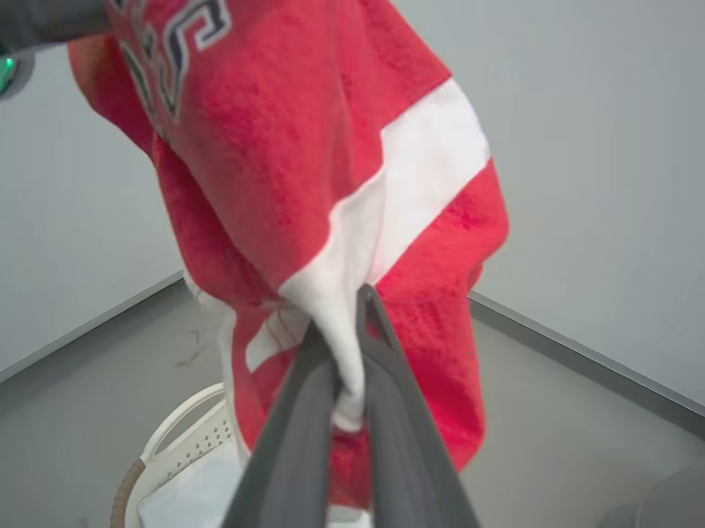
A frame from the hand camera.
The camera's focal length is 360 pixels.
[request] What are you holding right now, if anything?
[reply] A red and white cloth.
[request] Please report the distance between the lens and the spot at (484,350). Reply in plain English.
[reply] Relative to the camera, the spot at (484,350) sits at a depth of 67.7 cm.
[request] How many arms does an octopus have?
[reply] An octopus has eight arms.
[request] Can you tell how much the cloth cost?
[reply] I can't tell its price from the picture.
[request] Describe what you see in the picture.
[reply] A dark gripper holds up a red and white cloth with partly visible lettering, above a grey floor with plain pale walls and a cream basket below.
[request] From the spot at (484,350), how far is the spot at (613,132)? Reply in plain English.
[reply] The spot at (484,350) and the spot at (613,132) sit about 40.3 cm from each other.
[request] What depth does the camera see the spot at (10,387) at? Reply in plain English.
[reply] The camera depth at the spot at (10,387) is 51.8 cm.
[request] Identify the one closer to the camera: the spot at (493,109) or the basket near (197,440). Reply in plain English.
[reply] Of the spot at (493,109) and the basket near (197,440), nearest the camera position is the basket near (197,440).
